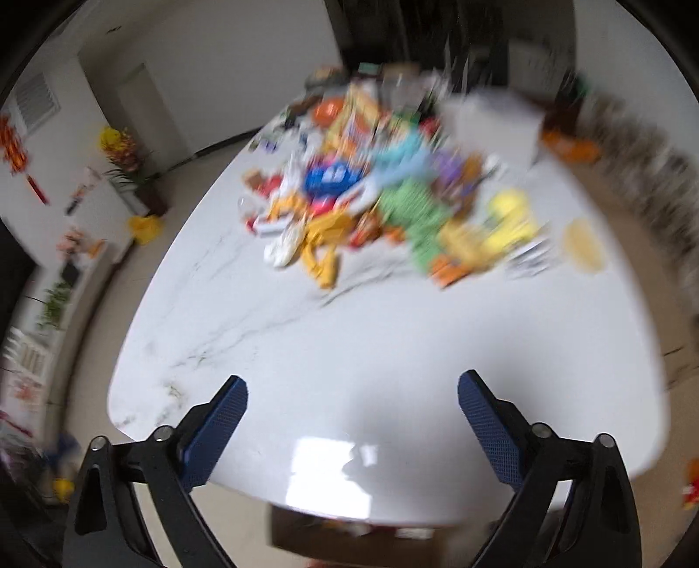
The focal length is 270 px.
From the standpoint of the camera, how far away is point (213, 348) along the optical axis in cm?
29.8

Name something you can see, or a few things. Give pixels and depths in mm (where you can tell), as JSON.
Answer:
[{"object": "white box", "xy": [494, 122], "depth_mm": 313}, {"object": "patterned sofa", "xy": [655, 175]}, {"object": "table", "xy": [393, 350], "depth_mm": 253}]

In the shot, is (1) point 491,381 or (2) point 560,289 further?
(2) point 560,289

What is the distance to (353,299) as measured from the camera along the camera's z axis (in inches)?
11.56

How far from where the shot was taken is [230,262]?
0.376 meters

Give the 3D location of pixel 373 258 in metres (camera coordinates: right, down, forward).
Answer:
(0.026, -0.054, 0.320)

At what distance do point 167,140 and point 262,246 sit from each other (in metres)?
4.194

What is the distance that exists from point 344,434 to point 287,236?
0.252 m

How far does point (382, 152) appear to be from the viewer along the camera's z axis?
0.921ft

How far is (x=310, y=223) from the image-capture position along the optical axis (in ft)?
1.088

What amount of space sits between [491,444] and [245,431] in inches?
9.22

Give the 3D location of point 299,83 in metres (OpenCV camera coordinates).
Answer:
(-0.607, -2.526, 2.282)

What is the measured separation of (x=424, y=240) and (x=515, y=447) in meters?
0.253

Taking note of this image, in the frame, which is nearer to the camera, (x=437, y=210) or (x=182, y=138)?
(x=437, y=210)

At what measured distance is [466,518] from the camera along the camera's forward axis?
0.505 feet

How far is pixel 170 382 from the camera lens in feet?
0.929

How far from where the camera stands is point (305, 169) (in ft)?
1.179

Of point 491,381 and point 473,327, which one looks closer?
point 491,381
